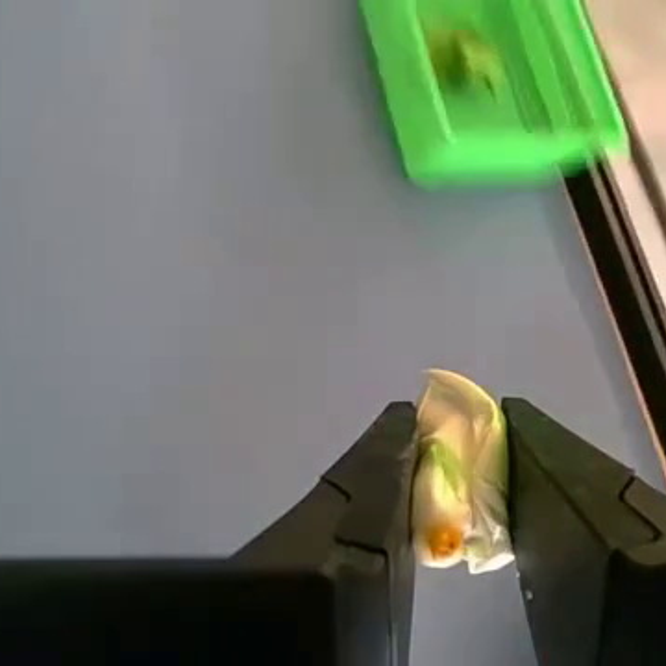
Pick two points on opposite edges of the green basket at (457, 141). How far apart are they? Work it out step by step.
Physical size ≈ 11.8 cm
Opposite edges: (385, 93), (609, 83)
Size in pixels = √((609 − 385)² + (93 − 83)²) = 224 px
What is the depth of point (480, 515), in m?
0.091
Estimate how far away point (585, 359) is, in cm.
33.5
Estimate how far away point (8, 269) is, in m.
0.228
